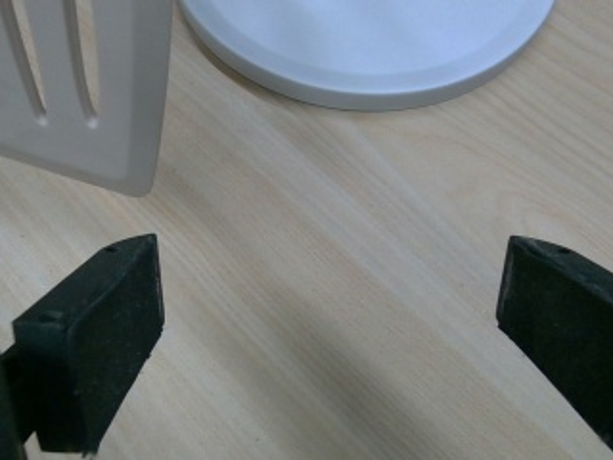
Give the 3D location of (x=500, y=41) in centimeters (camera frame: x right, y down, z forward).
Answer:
(9.3, -9.1, 20.1)

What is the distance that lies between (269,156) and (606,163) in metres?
0.16

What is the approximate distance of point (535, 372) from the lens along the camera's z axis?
0.16 meters

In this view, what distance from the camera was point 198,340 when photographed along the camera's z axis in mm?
163

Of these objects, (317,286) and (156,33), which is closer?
(156,33)

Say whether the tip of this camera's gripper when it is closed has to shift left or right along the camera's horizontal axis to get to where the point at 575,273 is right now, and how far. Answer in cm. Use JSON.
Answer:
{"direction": "right", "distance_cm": 4.4}

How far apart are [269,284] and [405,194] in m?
0.07

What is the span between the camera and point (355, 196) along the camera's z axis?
185 millimetres

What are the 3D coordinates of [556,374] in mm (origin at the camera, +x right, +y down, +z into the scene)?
(49, 28, 83)

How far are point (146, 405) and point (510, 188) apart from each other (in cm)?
17.7

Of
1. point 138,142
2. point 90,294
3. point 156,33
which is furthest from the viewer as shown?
point 138,142

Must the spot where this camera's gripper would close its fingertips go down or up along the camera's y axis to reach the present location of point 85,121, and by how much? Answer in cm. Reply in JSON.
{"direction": "up", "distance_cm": 3.8}

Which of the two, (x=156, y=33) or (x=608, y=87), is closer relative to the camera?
(x=156, y=33)

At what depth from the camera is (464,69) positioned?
19.5cm

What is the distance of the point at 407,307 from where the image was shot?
0.17 metres

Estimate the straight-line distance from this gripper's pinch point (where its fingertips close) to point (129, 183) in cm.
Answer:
6.9

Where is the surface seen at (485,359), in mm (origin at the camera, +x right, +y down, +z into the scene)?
(70, 51, 165)

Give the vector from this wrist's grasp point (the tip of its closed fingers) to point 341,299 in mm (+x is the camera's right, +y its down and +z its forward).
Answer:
(9, 22, 57)

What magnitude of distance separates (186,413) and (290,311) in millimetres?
54

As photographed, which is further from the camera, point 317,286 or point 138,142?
point 317,286

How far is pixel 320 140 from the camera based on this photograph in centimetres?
19.3

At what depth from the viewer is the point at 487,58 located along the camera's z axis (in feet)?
0.65

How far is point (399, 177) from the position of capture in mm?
189

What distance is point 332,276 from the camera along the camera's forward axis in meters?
0.17

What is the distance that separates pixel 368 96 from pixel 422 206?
0.06 meters

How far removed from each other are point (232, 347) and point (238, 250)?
40mm

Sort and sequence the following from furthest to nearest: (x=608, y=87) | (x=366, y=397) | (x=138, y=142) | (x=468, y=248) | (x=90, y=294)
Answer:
1. (x=608, y=87)
2. (x=468, y=248)
3. (x=366, y=397)
4. (x=138, y=142)
5. (x=90, y=294)
